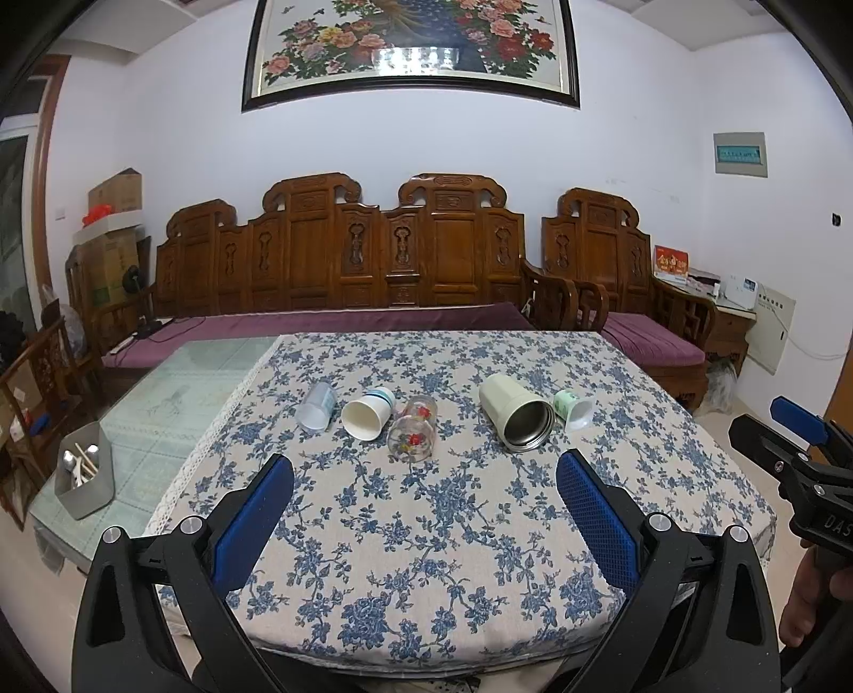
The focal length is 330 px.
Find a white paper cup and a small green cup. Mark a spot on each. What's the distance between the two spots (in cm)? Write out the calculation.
White paper cup: at (367, 413), depth ≈ 49.8 cm
Small green cup: at (573, 408), depth ≈ 51.2 cm
Offset across the image ≈ 34.1 cm
Depth offset = 51.2 - 49.8 = 1.4 cm
Distance = √(offset across the image² + depth offset²) = √(34.1² + 1.4²) = 34.1 cm
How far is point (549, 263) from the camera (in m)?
1.53
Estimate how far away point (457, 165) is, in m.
1.39
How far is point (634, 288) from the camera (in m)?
1.53
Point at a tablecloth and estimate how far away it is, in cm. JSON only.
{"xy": [427, 560], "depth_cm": 31.8}
